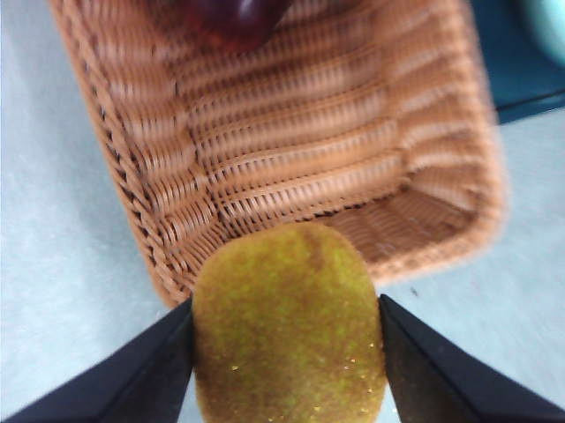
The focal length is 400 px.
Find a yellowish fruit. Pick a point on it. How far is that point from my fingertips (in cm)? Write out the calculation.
Where the fingertips would meet: pixel (292, 307), depth ≈ 12.3 cm
Yellowish fruit: pixel (290, 325), depth ≈ 10.1 cm
Forward = object depth − fingertip depth = 10.1 − 12.3 = -2.2 cm
Right of the fingertips ≈ -0.1 cm
Down from the fingertips ≈ -0.1 cm
Straight-line distance = √(forward² + right² + down²) = √((-2.2)² + (-0.1)² + (-0.1)²) = 2.2 cm
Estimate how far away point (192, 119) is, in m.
0.254
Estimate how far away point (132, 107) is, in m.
0.217
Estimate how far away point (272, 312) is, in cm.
10.1
